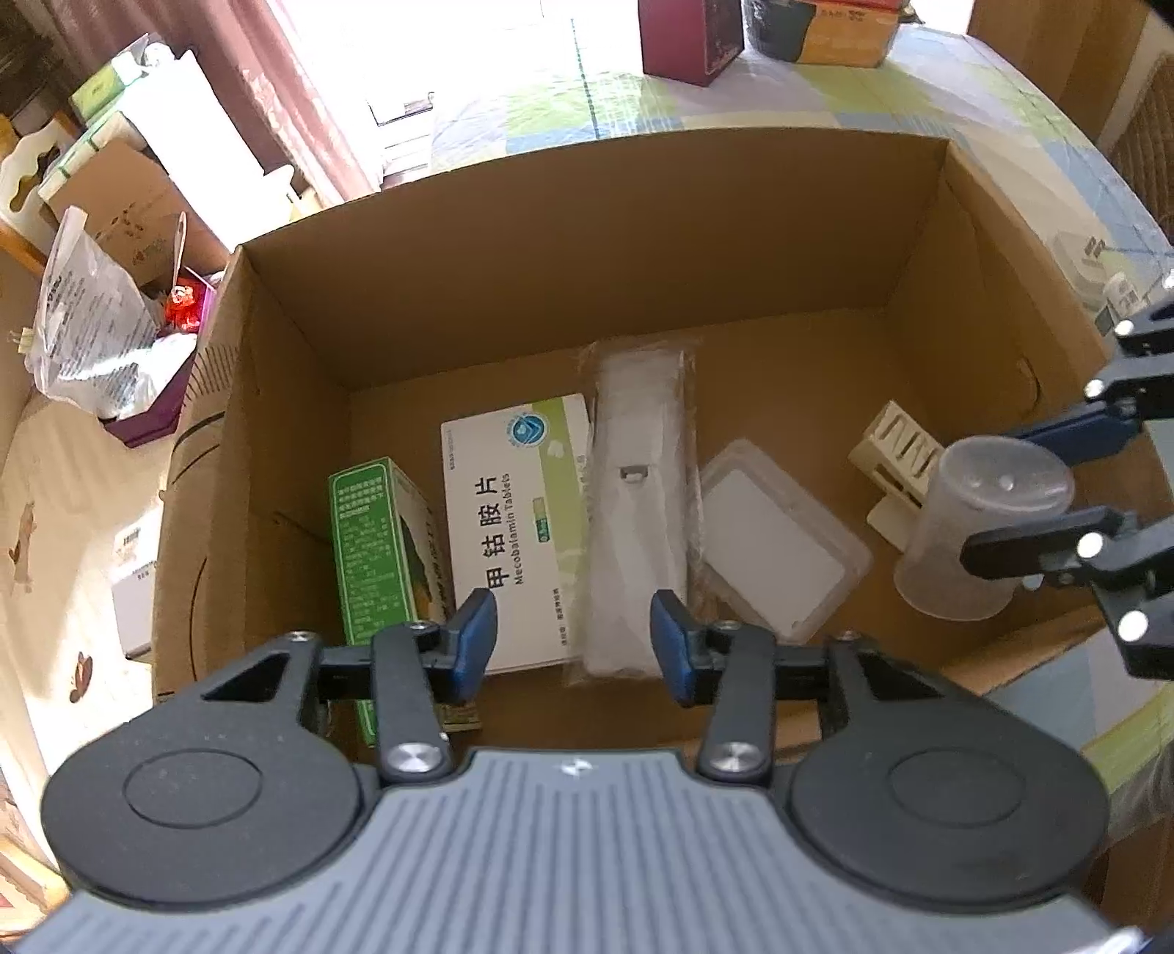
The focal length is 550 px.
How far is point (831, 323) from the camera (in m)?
0.28
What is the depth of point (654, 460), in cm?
21.8
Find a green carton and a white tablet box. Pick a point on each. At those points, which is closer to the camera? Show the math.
Green carton: at (370, 543), depth ~ 20.4 cm
White tablet box: at (513, 505), depth ~ 23.7 cm
Depths: 20.4 < 23.7
Answer: green carton
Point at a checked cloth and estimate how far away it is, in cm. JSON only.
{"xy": [843, 96], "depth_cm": 38.6}
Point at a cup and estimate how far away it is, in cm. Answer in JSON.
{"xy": [952, 555], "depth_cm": 14.3}
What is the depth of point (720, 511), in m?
0.24
